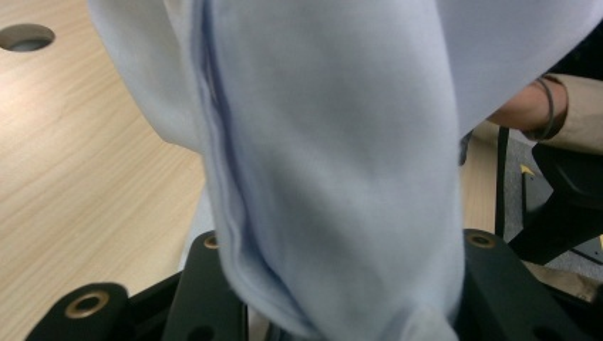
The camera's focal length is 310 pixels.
Am I right that pixel (x=60, y=264) is closer to the camera than pixel (x=580, y=81), or not?
yes
Which of pixel (x=494, y=290) and pixel (x=10, y=142) is at the front, depth-wise?
That would be pixel (x=494, y=290).
Need depth of pixel (x=46, y=196) from the camera. Give it in centimeters. A rough figure will do.
23 centimeters or so.
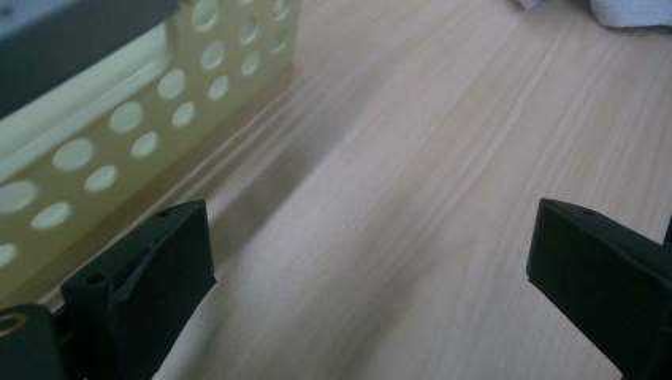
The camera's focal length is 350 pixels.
Am I right that the basket wall at (x=119, y=125) is closer to the camera than pixel (x=254, y=312), or not?
yes
Which of pixel (x=641, y=217) and pixel (x=56, y=209) is at the front, depth-wise?
That would be pixel (x=56, y=209).
Need depth of pixel (x=485, y=92) from the camera. Give it in centimeters. A rough figure will do.
17 centimeters or so.
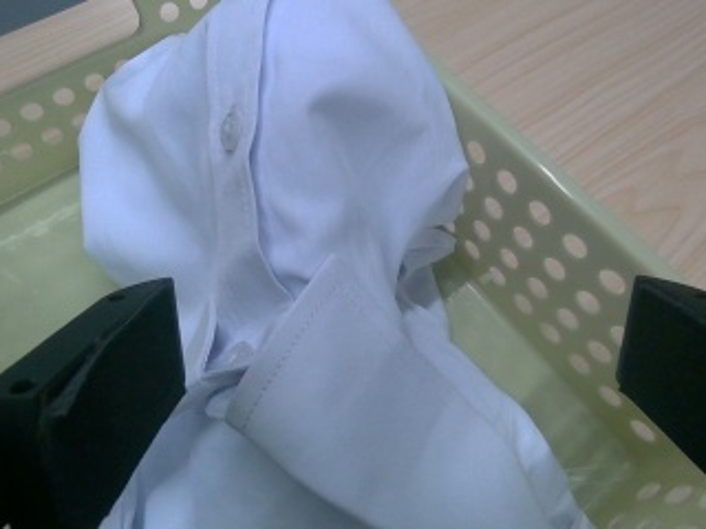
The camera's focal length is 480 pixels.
Am I right that the pale green perforated basket at (x=548, y=254) is closer to the camera than the crumpled white shirt at (x=327, y=274), or not?
no
Which of pixel (x=581, y=71) and pixel (x=676, y=419) is at the front, depth-wise?
That would be pixel (x=676, y=419).
Need depth of pixel (x=351, y=364) from the camera. Give it in centimeters. A rough figure will do.
12 centimeters or so.
